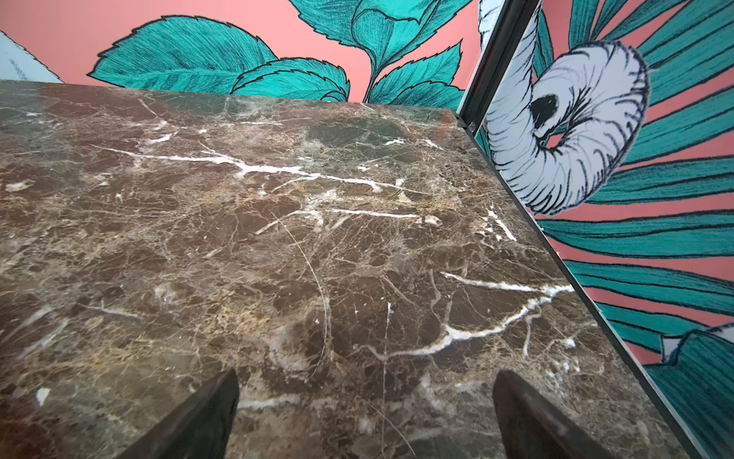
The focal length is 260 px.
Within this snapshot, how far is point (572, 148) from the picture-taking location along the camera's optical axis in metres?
0.29

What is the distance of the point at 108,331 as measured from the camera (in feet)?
0.50

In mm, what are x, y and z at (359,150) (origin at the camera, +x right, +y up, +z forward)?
(-5, 92, 302)

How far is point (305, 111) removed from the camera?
0.34 m

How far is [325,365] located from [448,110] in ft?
1.28

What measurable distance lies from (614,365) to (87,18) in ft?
1.85

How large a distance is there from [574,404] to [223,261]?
0.834 ft

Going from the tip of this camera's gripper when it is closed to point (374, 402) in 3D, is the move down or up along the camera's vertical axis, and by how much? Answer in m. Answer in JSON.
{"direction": "down", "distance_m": 0.040}

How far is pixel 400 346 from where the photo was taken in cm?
17.1

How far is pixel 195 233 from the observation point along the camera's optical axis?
7.97 inches

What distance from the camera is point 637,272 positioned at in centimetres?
24.0

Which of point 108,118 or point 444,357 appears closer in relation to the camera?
point 444,357

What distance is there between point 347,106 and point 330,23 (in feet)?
0.29

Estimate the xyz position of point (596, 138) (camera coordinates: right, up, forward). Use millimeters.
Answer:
(244, 95, 269)

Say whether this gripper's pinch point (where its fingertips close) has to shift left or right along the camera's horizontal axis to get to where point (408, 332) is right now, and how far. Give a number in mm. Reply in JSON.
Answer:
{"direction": "right", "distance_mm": 32}

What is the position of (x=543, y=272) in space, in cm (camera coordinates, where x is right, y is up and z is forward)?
(16.0, -3.0, 22.9)

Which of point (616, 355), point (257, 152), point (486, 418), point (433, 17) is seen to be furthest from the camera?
point (433, 17)

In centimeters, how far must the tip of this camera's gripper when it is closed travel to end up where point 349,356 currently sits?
7.2

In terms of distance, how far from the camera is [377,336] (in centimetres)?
17.3

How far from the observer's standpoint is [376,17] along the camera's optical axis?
0.31 metres

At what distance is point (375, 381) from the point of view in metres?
0.16

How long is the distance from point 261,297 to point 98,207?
0.16 metres

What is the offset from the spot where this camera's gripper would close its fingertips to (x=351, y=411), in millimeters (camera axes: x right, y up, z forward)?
(-6, -42, 51)

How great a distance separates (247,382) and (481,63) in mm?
444

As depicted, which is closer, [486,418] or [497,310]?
[486,418]

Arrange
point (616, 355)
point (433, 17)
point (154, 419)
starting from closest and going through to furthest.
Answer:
point (154, 419), point (616, 355), point (433, 17)

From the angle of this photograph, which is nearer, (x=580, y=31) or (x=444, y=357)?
(x=444, y=357)
